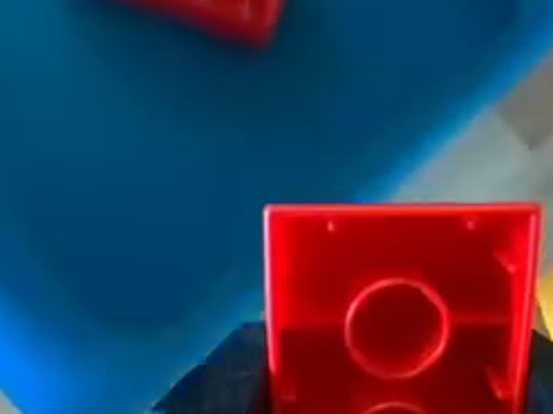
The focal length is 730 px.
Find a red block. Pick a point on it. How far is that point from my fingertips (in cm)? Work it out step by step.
Where the fingertips would meet: at (385, 364), depth ~ 11.0 cm
Red block: at (401, 377), depth ~ 8.6 cm
Forward = object depth - fingertip depth = 8.6 - 11.0 = -2.4 cm
Right of the fingertips ~ 0.0 cm
Down from the fingertips ~ -0.3 cm
Straight-line distance = sqrt(forward**2 + right**2 + down**2) = sqrt((-2.4)**2 + 0.0**2 + (-0.3)**2) = 2.4 cm
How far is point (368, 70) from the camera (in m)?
0.219
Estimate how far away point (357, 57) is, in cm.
21.9
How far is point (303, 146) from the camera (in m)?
0.215
